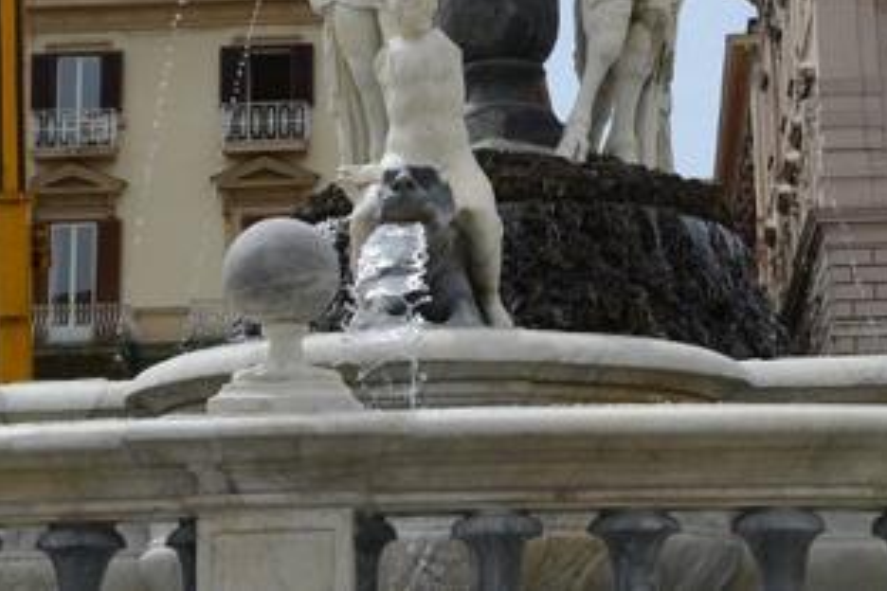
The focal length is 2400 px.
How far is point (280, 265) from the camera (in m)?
6.695
